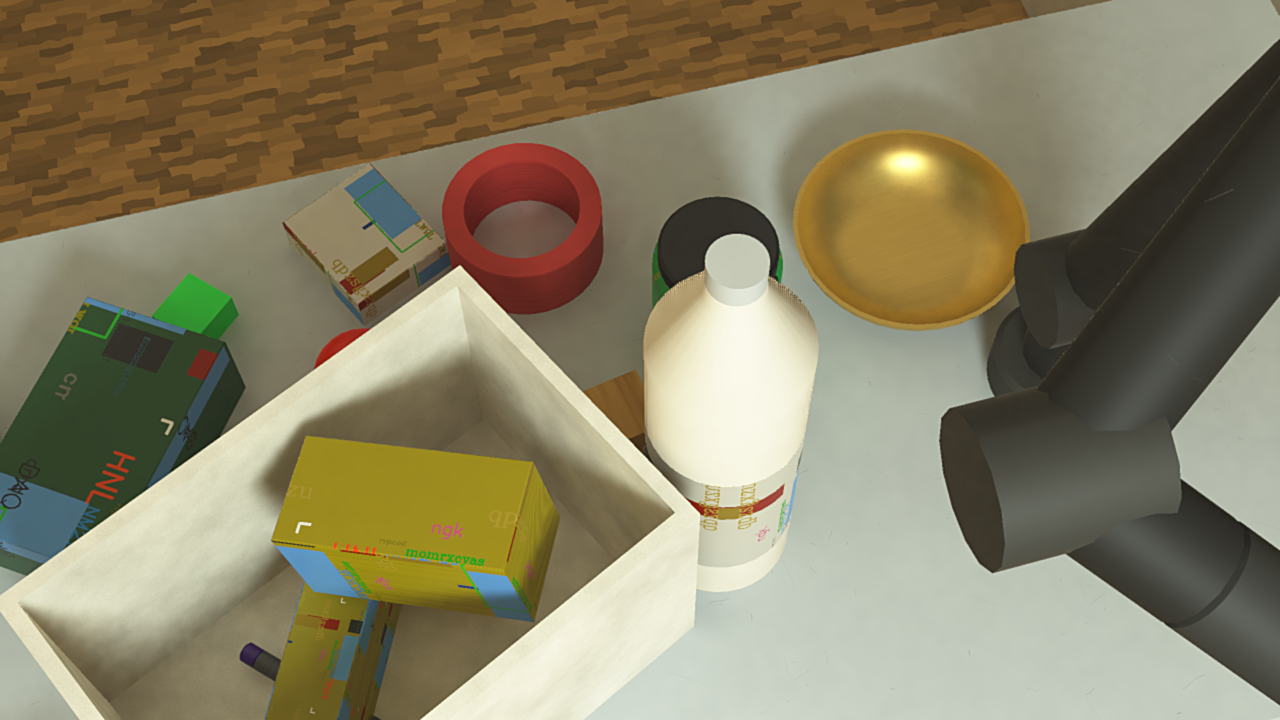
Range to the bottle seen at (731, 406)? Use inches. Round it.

33

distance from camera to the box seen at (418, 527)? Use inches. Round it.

35

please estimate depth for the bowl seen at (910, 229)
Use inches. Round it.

46

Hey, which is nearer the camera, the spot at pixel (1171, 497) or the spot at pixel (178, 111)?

spot at pixel (1171, 497)

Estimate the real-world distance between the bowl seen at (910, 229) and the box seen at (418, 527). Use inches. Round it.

17

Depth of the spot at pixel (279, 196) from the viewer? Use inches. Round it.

47

